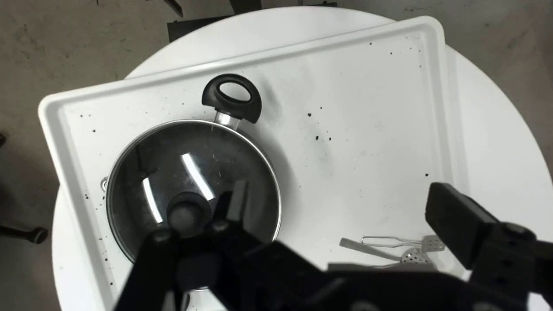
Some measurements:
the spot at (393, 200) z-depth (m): 0.56
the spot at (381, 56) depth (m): 0.52
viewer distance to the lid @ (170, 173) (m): 0.54
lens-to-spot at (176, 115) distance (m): 0.54
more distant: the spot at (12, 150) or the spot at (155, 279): spot at (12, 150)
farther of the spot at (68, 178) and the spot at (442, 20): spot at (442, 20)
